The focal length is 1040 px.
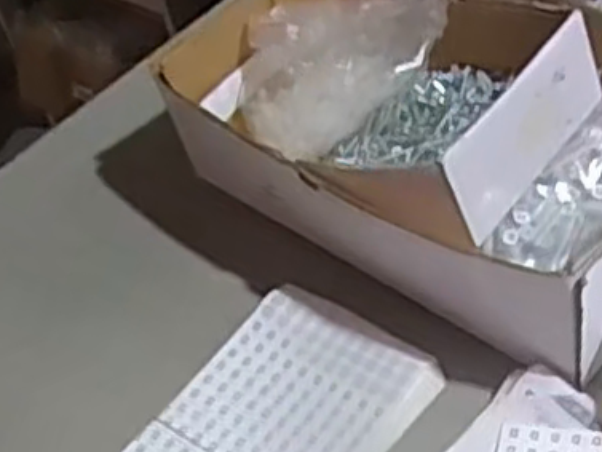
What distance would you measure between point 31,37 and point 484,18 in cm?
82.6

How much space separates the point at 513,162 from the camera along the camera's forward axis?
61.6 centimetres

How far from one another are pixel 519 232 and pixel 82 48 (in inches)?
34.53

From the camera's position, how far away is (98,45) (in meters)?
1.354

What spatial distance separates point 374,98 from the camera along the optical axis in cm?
71.3

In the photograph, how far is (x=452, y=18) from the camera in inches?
28.39

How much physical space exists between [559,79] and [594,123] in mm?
63

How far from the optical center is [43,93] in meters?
1.429

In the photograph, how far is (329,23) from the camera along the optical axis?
28.26 inches

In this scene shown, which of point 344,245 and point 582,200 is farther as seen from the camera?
point 344,245

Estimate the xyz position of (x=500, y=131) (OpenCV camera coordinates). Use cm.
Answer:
(11.6, -5.5, 59.6)

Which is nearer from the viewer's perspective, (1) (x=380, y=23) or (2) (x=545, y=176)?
(2) (x=545, y=176)

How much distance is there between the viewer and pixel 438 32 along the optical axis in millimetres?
719

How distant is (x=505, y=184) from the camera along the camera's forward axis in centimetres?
61.9

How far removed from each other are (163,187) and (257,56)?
129mm

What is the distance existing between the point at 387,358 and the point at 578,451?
0.133 meters

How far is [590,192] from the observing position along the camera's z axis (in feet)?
2.068

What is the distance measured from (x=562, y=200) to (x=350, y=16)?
0.208m

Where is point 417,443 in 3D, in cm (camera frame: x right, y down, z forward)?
(6.7, 12.5, 59.2)

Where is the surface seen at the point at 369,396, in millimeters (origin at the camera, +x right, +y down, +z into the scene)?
(41, 102, 620)
